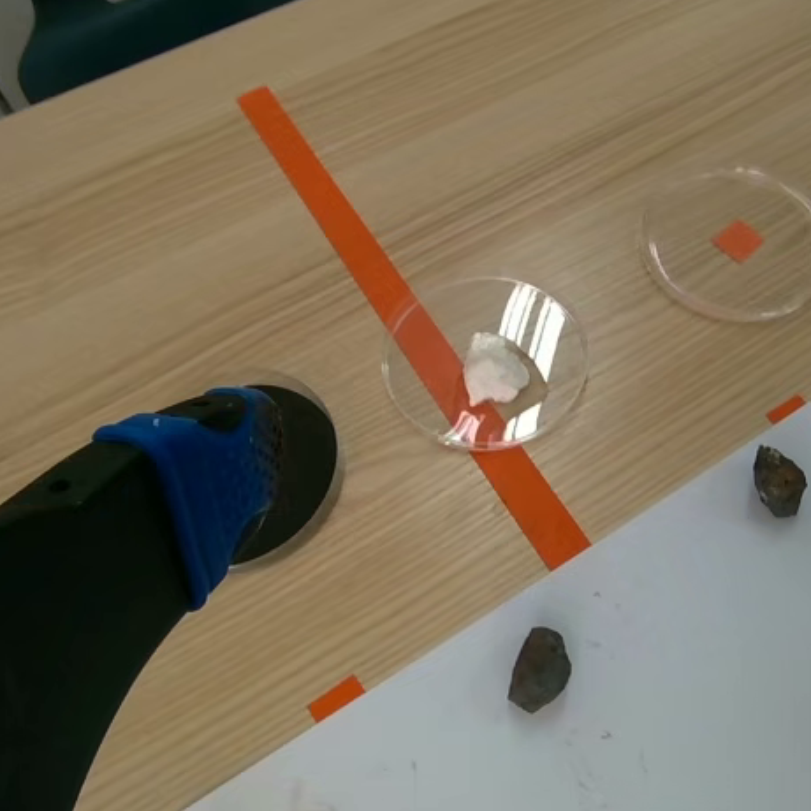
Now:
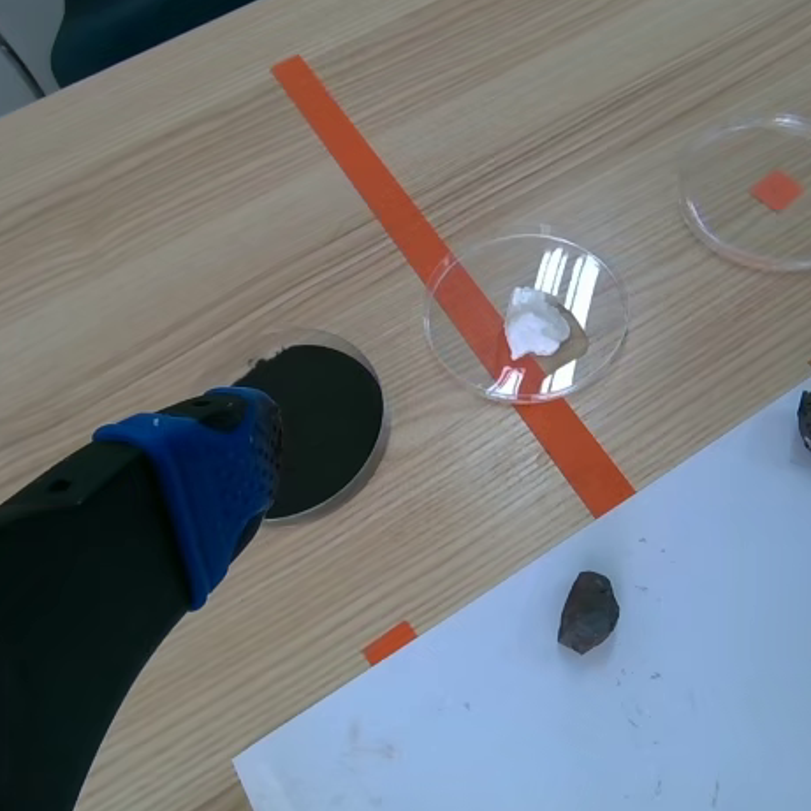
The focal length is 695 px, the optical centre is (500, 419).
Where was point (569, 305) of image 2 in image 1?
[533, 349]
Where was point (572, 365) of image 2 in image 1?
[532, 412]
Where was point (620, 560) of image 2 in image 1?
[573, 615]
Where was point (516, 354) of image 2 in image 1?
[474, 400]
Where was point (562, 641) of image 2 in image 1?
[512, 699]
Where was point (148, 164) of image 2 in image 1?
[106, 192]
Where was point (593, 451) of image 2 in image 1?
[550, 501]
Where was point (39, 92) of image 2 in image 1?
[7, 107]
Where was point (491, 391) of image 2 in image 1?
[448, 437]
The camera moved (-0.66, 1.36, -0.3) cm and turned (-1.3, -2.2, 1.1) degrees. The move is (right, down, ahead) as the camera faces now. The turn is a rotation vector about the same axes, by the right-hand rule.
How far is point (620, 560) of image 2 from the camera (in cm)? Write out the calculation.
Match in image 1: (573, 615)
Lens distortion: small
Without the rotation = (573, 615) rotated by (1.3, 2.2, -1.1) degrees = (603, 597)
Disparity in y = 597 - 560 = 37 px
Pixels from centre = 597 - 419 = 178 px
Depth = (focal length × move down - pixels from centre × move ahead) / disparity = (695 × 1.36 - 178 × (-0.3)) / 37 = (945.2 - (-53.4)) / 37 = 998.6 / 37 = 27.0 cm
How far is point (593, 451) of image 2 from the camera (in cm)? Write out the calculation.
Match in image 1: (550, 501)
Lens distortion: small
Without the rotation = (550, 501) rotated by (1.3, 2.2, -1.1) degrees = (578, 484)
Disparity in y = 484 - 451 = 33 px
Pixels from centre = 484 - 419 = 65 px
Depth = (focal length × move down - pixels from centre × move ahead) / disparity = (695 × 1.36 - 65 × (-0.3)) / 33 = (945.2 - (-19.5)) / 33 = 964.7 / 33 = 29.2 cm
